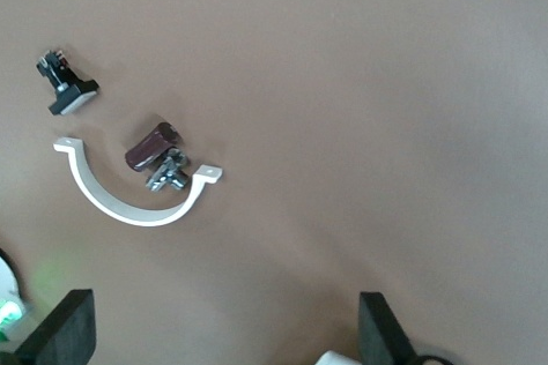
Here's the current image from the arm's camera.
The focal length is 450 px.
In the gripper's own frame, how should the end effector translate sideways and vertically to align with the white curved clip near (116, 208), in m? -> Left by 0.161 metres / down by 0.048 metres
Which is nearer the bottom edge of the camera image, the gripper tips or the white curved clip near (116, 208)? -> The gripper tips
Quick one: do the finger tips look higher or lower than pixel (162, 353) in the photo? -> Higher
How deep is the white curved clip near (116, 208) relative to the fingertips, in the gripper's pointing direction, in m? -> 0.386 metres
